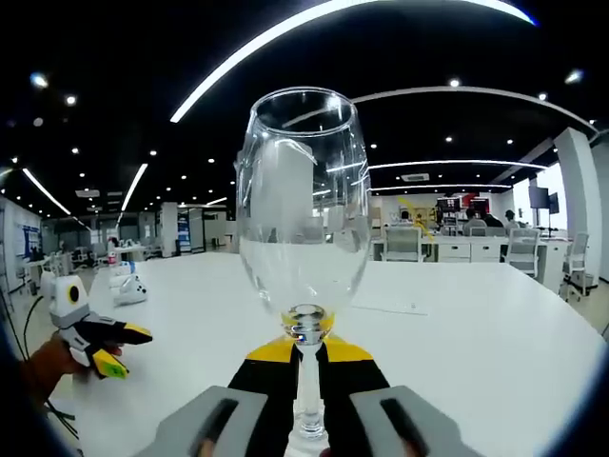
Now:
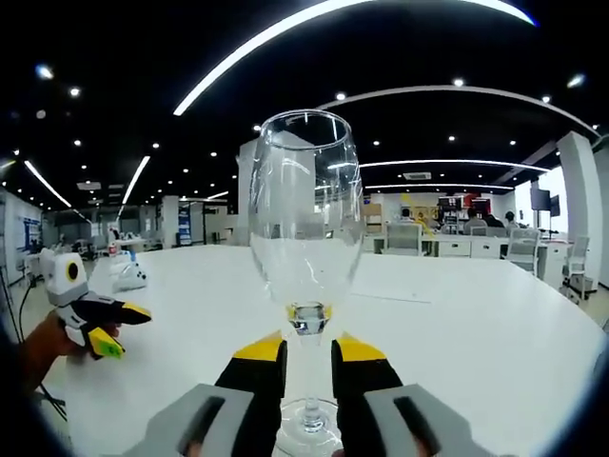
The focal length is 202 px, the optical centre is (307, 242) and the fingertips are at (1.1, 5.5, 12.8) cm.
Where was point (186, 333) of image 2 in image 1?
[187, 350]
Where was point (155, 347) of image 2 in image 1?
[157, 363]
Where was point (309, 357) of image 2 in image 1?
[308, 368]
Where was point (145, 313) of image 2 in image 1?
[146, 333]
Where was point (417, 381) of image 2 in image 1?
[405, 383]
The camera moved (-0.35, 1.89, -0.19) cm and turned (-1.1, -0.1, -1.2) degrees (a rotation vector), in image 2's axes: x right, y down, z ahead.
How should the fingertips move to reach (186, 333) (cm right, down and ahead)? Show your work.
Same point in image 1: (187, 350)
Lens distortion: too large to triangulate
Estimated depth ≈ 25.8 cm
Right of the camera ≈ -19.4 cm
Down from the camera ≈ 14.6 cm
Offset = (right, down, depth) − fingertips = (-19.4, 14.6, 25.8) − (1.1, 5.5, 12.8) = (-20.5, 9.1, 13.0) cm
Between the fingers? no
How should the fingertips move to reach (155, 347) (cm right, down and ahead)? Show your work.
Same point in image 1: (157, 363)
Lens distortion: too large to triangulate
Estimated depth ≈ 20.3 cm
Right of the camera ≈ -22.1 cm
Down from the camera ≈ 15.2 cm
Offset = (right, down, depth) − fingertips = (-22.1, 15.2, 20.3) − (1.1, 5.5, 12.8) = (-23.2, 9.7, 7.5) cm
Between the fingers? no
